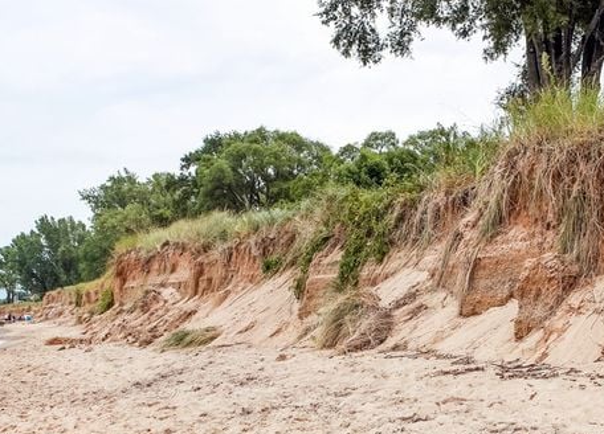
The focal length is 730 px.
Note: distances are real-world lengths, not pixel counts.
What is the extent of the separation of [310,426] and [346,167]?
1112 centimetres

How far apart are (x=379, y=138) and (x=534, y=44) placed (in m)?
24.3

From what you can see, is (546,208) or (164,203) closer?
(546,208)

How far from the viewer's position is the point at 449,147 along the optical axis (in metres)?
10.0

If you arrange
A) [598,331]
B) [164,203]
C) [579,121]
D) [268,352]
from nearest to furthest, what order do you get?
[598,331]
[579,121]
[268,352]
[164,203]

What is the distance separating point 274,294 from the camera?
14.2m

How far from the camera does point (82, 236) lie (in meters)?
77.6

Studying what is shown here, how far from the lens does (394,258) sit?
10564 mm

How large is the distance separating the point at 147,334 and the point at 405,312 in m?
10.7

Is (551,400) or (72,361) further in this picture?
(72,361)

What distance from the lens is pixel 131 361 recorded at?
13469 mm

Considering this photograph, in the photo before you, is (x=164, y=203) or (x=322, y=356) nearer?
(x=322, y=356)

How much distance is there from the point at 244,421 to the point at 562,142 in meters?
4.14

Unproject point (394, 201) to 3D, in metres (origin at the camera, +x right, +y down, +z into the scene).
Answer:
(1.40, -0.23, 10.99)

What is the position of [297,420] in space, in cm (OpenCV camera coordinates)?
(-2, 151, 548)

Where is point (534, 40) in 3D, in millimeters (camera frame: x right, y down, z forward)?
(4135, -3165, 12685)

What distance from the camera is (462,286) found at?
8.25m

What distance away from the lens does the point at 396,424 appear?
4.84 metres

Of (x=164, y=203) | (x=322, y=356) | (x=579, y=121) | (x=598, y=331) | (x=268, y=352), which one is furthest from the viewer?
(x=164, y=203)

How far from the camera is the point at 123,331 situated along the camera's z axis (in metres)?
20.3

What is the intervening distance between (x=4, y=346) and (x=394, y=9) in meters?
19.2

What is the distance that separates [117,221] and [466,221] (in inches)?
1558

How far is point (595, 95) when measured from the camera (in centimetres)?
710
